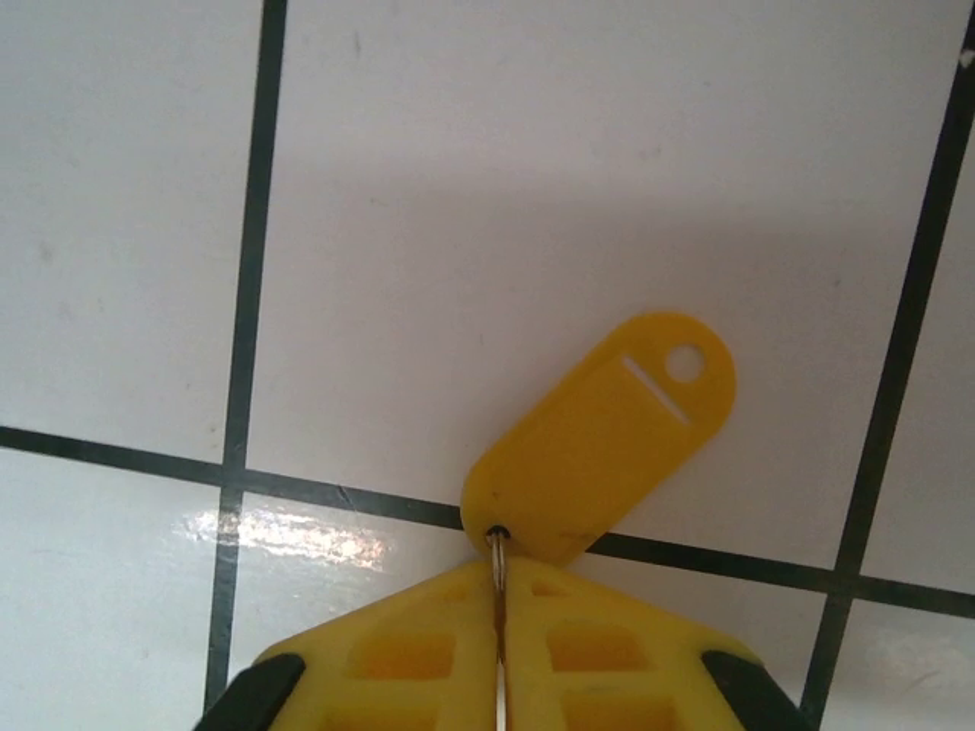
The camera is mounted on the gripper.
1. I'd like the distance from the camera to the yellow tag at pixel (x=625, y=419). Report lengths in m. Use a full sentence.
The yellow tag at pixel (x=625, y=419) is at a depth of 0.092m.
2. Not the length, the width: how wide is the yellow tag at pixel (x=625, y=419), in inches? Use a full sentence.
A grasp on the yellow tag at pixel (x=625, y=419) requires a jaw opening of about 0.9in.
